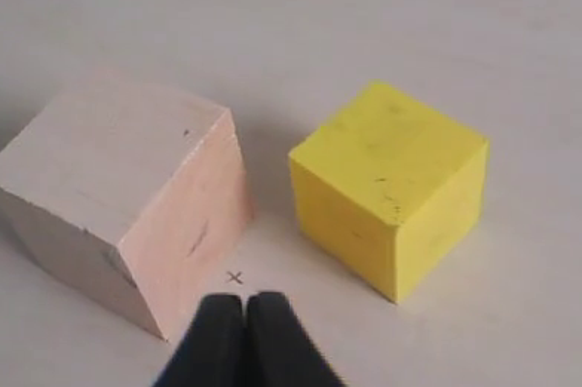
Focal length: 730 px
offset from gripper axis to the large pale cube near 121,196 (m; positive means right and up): -0.05, -0.05
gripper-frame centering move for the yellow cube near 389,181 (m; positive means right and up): 0.06, -0.05
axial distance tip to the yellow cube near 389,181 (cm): 18
